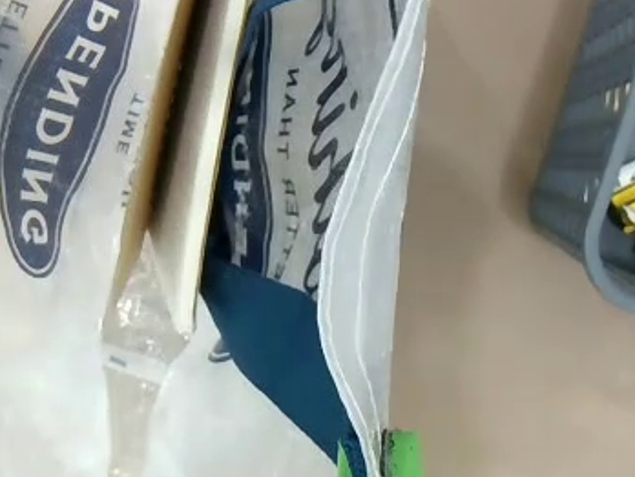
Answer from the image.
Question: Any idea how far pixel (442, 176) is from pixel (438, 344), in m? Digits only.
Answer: 0.095

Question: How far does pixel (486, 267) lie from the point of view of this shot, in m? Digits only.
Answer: 0.366

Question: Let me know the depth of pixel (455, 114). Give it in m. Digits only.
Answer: 0.355

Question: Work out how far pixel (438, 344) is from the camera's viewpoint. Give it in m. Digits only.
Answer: 0.371

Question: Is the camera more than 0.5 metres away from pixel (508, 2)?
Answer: no

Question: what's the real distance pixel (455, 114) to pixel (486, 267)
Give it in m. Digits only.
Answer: 0.088

